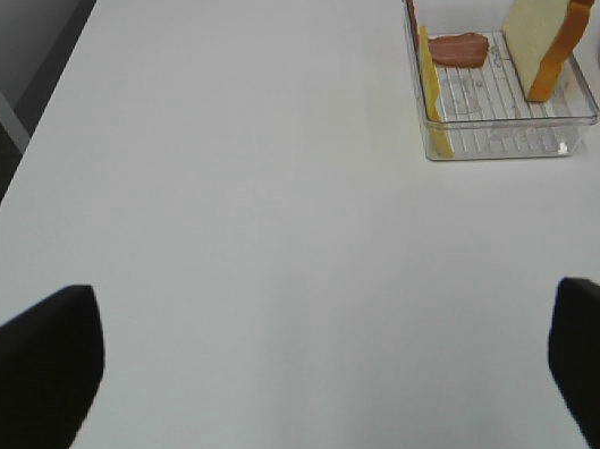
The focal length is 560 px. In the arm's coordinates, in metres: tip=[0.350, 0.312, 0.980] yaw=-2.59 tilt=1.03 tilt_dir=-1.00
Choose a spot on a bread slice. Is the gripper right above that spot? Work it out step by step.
Bread slice: pixel (548, 16)
Where the gripper would land: below the image
Offset right in the image ≈ 0.185 m
Offset up in the image ≈ 0.344 m
Image right, in the arm's axes = (cos(yaw), sin(yaw)) = (cos(-2.59), sin(-2.59)) = (-0.852, -0.524)
Image up, in the arm's axes = (-sin(yaw), cos(yaw)) = (0.524, -0.852)
Move = offset right * image right + offset up * image up = 0.185 * (-0.852, -0.524) + 0.344 * (0.524, -0.852) = (0.023, -0.390) m
Goal = tip + move = (0.350, 0.312) + (0.023, -0.390) = (0.373, -0.078) m
Distance to move = sqrt(0.023^2 + (-0.390)^2) = 0.391 m
Lined up (within 0.02 m)? 0.391 >= 0.02, so no
